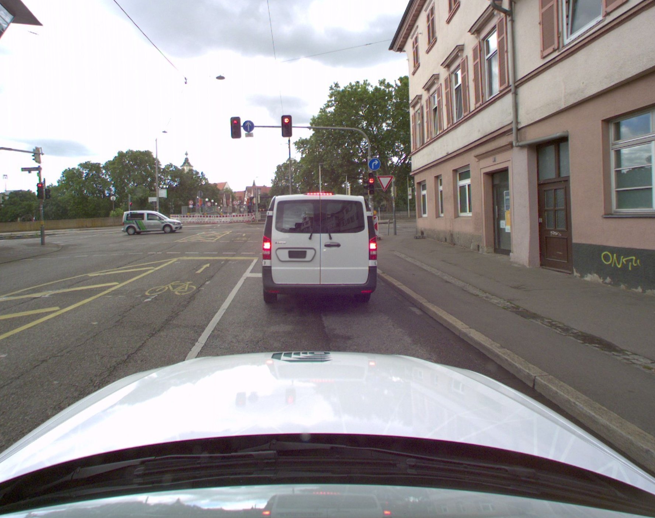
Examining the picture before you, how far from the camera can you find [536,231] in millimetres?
9429

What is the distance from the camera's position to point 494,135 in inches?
402

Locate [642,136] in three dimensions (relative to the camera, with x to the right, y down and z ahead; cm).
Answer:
(548, -216, 660)

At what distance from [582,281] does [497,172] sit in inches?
154

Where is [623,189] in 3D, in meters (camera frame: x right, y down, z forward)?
(5.45, -1.32, 7.09)

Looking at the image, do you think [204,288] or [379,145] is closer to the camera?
[204,288]

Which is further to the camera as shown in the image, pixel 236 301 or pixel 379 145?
pixel 379 145

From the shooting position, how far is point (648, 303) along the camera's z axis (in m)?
6.23

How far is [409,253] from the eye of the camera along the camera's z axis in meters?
13.6

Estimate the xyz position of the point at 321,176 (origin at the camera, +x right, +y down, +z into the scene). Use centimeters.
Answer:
(-104, -1134, 4853)

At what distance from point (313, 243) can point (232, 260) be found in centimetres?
760

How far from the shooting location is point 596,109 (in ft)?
23.4

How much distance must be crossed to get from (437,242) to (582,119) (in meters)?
8.35

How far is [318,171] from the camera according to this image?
135 feet

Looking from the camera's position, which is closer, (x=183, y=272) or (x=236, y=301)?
(x=236, y=301)

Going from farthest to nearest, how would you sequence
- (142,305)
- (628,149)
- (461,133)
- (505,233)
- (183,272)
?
1. (461,133)
2. (505,233)
3. (183,272)
4. (628,149)
5. (142,305)

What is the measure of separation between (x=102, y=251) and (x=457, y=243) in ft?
52.0

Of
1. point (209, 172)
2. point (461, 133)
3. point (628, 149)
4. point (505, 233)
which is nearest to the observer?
point (628, 149)

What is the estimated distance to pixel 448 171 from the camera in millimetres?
13826

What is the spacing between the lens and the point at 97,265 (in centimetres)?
1085

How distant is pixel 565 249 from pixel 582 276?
928mm

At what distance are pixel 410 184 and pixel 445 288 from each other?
39.2ft

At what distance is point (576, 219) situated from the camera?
26.0 ft
